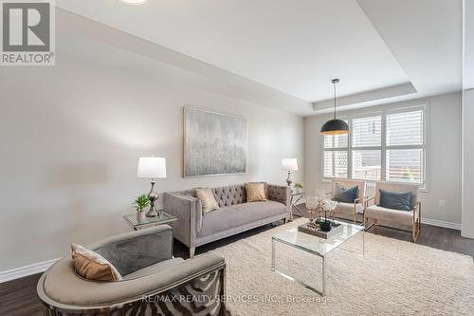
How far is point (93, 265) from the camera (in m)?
1.19
